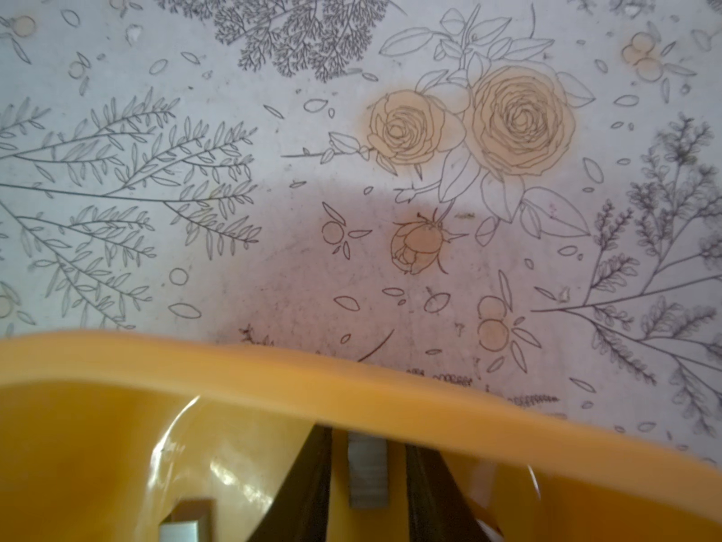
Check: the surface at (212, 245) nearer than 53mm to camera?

no

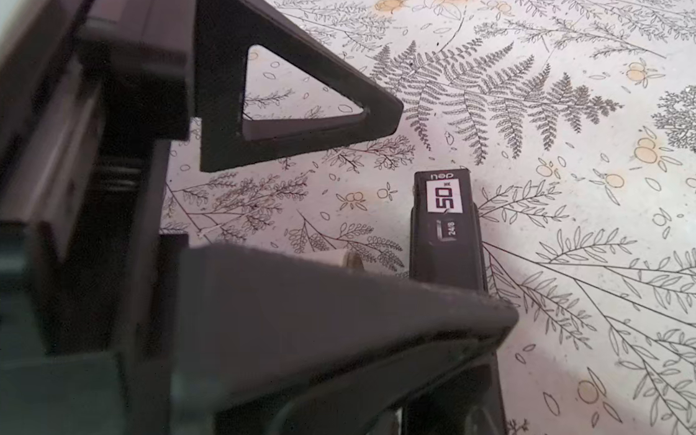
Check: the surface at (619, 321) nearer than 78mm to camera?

no

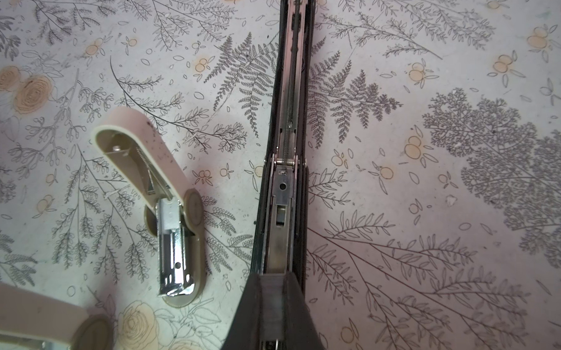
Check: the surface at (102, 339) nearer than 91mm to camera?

no

